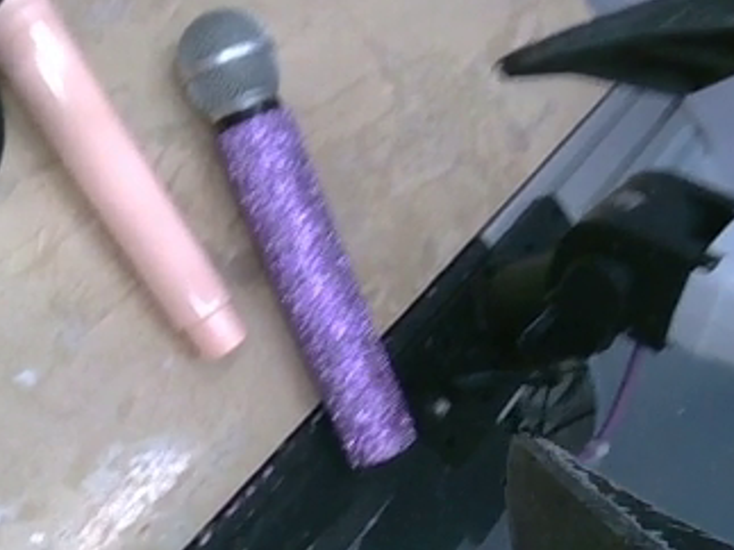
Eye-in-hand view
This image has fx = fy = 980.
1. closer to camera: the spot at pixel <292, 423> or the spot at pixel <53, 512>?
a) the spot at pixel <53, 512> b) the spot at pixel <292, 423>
a)
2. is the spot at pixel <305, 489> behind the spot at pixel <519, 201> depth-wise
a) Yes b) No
b)
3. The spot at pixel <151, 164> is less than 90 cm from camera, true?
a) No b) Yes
b)
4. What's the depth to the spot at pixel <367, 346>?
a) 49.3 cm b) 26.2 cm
a)
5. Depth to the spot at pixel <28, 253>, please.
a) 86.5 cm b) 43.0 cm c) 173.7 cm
b)
